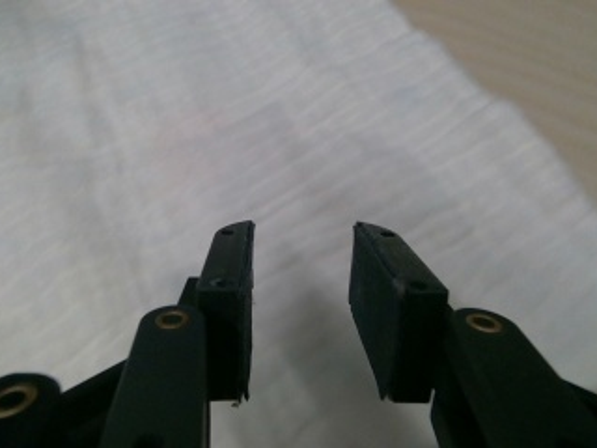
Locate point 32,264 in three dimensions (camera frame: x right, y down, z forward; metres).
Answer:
(-0.095, 0.014, 0.136)

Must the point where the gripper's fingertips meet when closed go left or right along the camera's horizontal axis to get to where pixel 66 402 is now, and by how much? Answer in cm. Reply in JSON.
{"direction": "left", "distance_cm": 3.2}

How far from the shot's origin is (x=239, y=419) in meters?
0.117

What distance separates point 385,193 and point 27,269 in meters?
0.133

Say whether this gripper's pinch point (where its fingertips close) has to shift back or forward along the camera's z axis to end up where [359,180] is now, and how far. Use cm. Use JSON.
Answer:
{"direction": "forward", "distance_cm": 4.4}

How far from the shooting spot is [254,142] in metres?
0.164

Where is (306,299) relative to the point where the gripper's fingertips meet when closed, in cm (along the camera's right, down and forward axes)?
(0.4, 1.8, 2.2)

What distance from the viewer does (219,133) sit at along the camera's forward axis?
16.6 cm

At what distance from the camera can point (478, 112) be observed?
0.572 ft

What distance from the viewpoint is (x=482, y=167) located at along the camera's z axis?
0.530 ft

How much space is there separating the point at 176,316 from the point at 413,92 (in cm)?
14.9

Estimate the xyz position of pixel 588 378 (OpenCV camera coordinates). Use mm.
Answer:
(84, 45, 126)

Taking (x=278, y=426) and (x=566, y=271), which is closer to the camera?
(x=278, y=426)

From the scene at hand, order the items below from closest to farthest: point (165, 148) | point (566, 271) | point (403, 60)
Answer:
point (566, 271) → point (165, 148) → point (403, 60)

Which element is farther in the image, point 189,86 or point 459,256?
point 189,86

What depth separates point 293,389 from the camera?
0.398 ft

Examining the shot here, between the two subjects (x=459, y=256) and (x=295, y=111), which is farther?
(x=295, y=111)

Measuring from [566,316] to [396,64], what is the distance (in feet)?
0.396

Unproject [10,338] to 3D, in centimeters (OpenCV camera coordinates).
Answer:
(-9.4, 3.8, 12.4)

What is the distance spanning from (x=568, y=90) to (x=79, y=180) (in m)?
0.206

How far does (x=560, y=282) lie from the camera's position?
14.0cm

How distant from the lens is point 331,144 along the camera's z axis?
0.540ft

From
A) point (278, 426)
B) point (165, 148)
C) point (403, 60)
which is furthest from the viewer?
point (403, 60)

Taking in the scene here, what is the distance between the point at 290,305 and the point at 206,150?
0.237ft

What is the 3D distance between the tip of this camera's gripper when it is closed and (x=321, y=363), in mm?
39

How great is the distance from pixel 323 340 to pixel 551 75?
0.154 meters

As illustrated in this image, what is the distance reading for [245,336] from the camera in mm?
76
